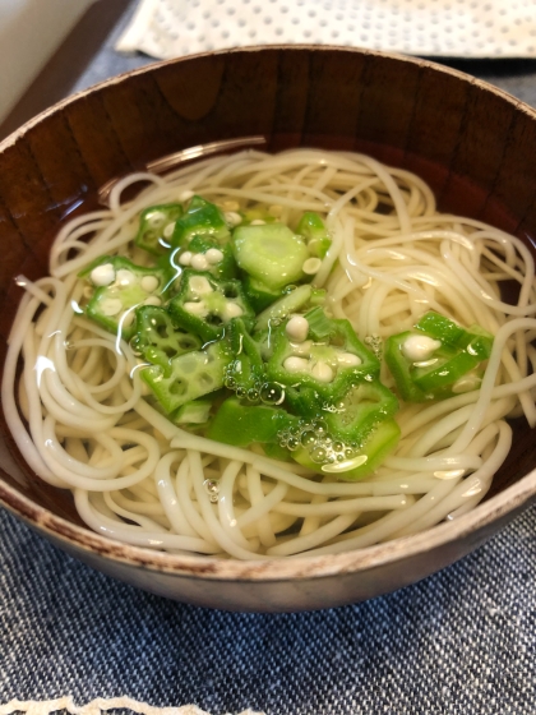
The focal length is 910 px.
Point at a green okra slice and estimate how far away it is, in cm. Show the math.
Position in the image: (322, 361)
Edges: (269, 359), (379, 364)
Size in pixels = sqrt((379 - 269)^2 + (364 - 359)^2) = 110 px
Real size ≈ 2.1 cm
Depth = focal length * real size / size in pixels = 910 * 2.1 / 110 = 17.4 cm
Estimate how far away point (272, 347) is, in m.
0.18
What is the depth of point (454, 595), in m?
0.16
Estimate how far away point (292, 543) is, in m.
0.16
